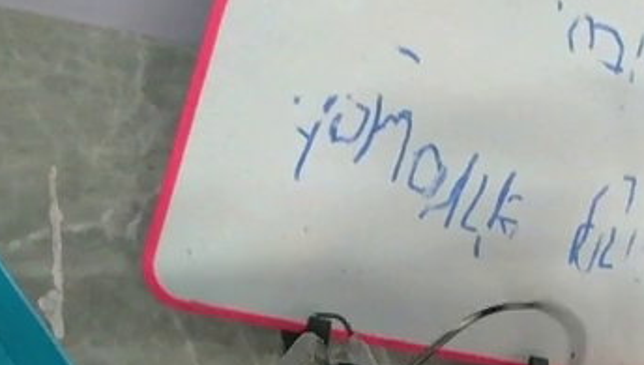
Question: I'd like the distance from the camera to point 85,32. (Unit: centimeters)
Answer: The z-distance from the camera to point 85,32 is 53 centimeters.

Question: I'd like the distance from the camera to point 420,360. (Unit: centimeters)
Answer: The z-distance from the camera to point 420,360 is 46 centimeters.

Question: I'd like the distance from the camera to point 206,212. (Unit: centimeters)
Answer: The z-distance from the camera to point 206,212 is 41 centimeters.

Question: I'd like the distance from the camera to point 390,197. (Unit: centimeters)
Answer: The z-distance from the camera to point 390,197 is 43 centimeters.

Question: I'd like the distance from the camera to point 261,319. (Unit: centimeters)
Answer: The z-distance from the camera to point 261,319 is 43 centimeters.

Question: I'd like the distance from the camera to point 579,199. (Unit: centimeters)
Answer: The z-distance from the camera to point 579,199 is 47 centimeters.

